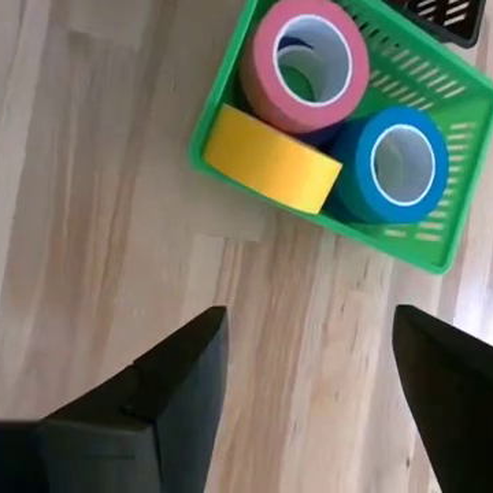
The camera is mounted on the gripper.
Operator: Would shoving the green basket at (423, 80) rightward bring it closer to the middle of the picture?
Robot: no
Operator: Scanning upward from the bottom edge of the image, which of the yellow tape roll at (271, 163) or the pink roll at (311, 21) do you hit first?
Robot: the yellow tape roll
